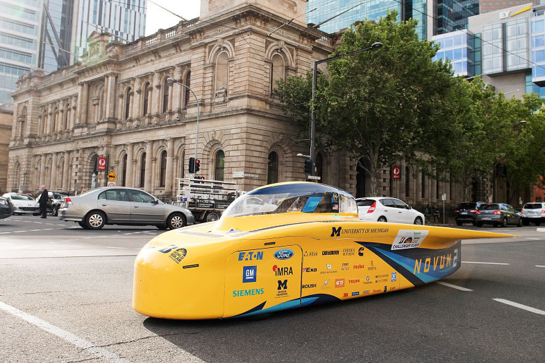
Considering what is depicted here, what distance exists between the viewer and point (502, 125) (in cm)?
3592

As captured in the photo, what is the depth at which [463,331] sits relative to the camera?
4467 mm

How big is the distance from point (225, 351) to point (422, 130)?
82.2ft

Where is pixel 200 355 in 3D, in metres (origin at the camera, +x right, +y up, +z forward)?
(-0.54, -1.30, 3.62)

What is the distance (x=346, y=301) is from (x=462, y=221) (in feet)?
92.5

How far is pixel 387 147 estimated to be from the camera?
29659 millimetres

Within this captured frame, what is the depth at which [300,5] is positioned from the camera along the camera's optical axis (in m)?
33.0

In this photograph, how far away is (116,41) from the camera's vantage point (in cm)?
4017

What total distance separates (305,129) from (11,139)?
41.4m

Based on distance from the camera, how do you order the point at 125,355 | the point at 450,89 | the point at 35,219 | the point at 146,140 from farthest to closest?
the point at 146,140
the point at 450,89
the point at 35,219
the point at 125,355

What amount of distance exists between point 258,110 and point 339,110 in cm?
576

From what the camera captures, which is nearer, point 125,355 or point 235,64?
point 125,355

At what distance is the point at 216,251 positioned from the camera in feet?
14.5

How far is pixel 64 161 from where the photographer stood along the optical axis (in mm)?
46735

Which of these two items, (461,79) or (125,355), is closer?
(125,355)

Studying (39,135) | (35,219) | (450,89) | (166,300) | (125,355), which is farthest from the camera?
(39,135)

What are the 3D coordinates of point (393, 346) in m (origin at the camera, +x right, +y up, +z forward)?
(0.99, -1.34, 3.97)

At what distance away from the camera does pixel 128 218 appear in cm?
1655

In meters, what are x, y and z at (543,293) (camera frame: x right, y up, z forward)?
(3.60, -1.48, 6.43)

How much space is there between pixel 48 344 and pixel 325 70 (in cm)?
3307

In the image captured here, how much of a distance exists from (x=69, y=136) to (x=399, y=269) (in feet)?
150

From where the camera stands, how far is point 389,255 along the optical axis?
5.96 metres

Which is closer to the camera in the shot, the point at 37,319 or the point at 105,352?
the point at 105,352
